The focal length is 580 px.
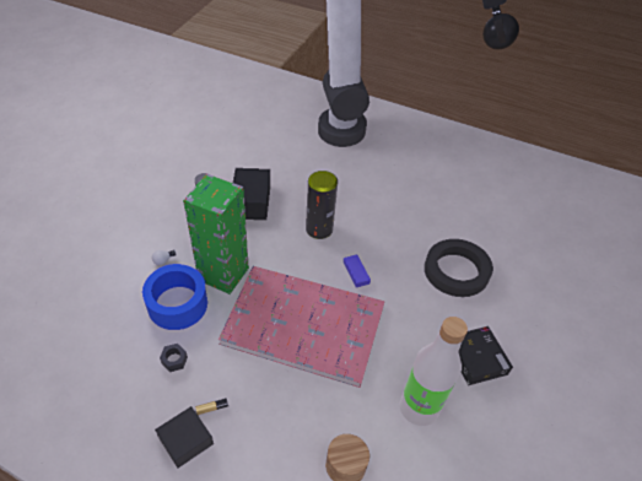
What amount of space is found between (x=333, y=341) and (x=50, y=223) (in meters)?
0.609

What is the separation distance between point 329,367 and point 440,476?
0.223 m

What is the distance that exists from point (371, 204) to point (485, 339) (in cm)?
36.1

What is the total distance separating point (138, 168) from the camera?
4.005 feet

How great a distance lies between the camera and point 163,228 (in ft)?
3.652

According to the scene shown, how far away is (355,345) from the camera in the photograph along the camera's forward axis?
3.114 feet

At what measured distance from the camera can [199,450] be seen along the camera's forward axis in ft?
2.692

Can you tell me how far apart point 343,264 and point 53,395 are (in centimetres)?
54.6

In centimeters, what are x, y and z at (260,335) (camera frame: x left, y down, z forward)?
(9.9, 15.8, 95.0)

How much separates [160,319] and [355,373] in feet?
1.090

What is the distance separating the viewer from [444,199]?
3.939 feet

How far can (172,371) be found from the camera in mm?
911

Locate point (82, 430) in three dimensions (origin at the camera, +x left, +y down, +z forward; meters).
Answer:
(0.362, 0.289, 0.839)

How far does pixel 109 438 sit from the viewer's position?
83.4 centimetres

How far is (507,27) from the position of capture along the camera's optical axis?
119.0 cm

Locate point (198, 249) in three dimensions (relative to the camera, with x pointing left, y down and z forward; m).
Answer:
(0.206, 0.016, 0.960)

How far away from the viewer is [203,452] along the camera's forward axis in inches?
32.73
